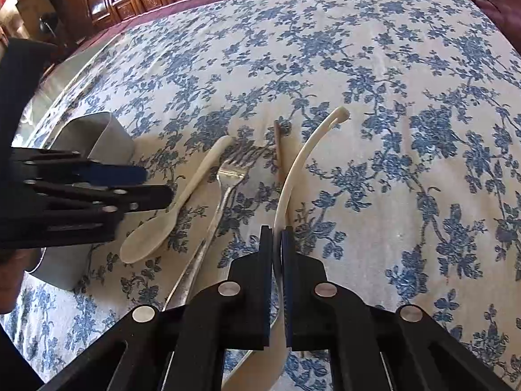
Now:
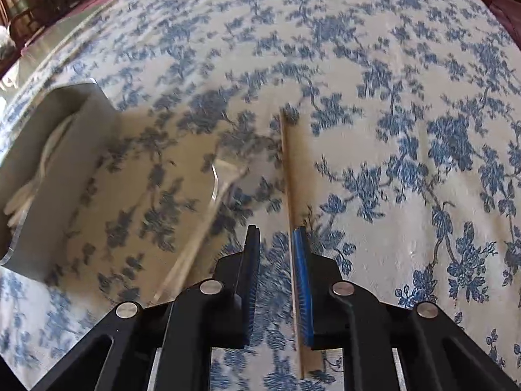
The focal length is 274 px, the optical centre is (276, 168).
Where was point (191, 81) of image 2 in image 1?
[196, 105]
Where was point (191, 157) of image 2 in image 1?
[198, 171]
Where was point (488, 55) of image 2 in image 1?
[471, 46]
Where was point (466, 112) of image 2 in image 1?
[449, 103]
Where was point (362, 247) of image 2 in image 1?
[352, 234]
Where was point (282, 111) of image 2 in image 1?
[276, 124]
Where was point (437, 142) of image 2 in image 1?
[420, 134]
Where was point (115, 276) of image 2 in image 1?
[136, 278]
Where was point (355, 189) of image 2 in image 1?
[343, 184]
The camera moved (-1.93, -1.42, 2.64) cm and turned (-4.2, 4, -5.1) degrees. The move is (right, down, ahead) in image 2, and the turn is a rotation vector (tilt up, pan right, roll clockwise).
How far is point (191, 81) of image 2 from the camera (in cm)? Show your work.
Same point in image 1: (196, 105)
Lens distortion: too large to triangulate
Depth by eye: about 28.6 cm
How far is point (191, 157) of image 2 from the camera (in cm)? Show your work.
Same point in image 1: (198, 171)
Lens distortion: small
With the camera's turn undone = (198, 171) rotated by (4.2, -4, 5.1) degrees = (178, 143)
Shift in y = 143 - 157 = -14 px
Pixels from centre = 143 - 168 = -25 px
Depth = (focal length * move down - pixels from centre * move ahead) / shift = (274 * (-1.42) - (-25) * 2.64) / (-14) = (-389.08 - (-66)) / (-14) = -323.08 / (-14) = 23.1 cm
